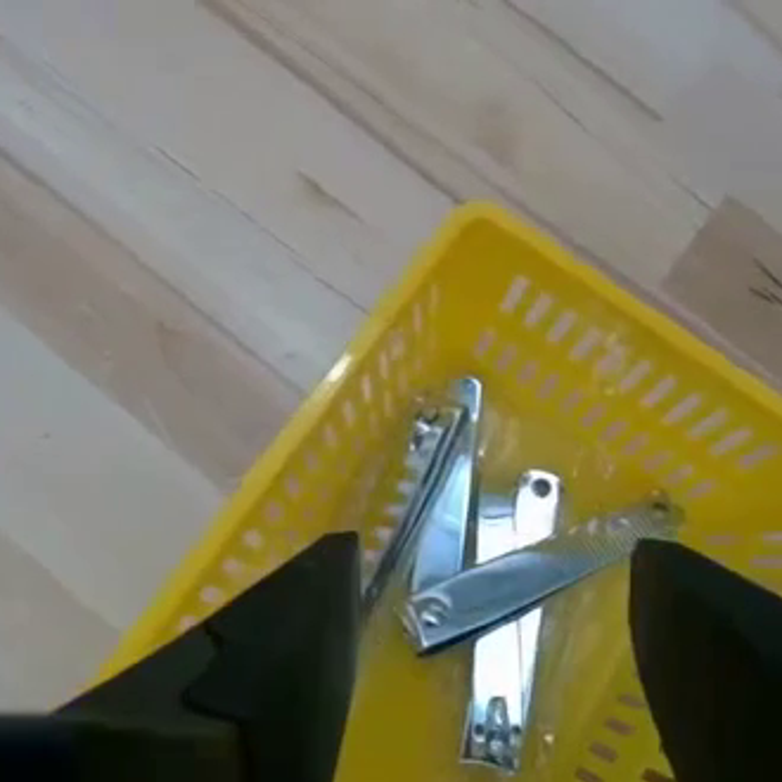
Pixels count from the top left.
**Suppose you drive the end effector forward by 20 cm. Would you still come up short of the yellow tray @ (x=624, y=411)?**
nope

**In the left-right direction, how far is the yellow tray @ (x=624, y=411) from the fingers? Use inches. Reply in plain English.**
With respect to the gripper tips, the lateral displacement of the yellow tray @ (x=624, y=411) is 1.6 in right.

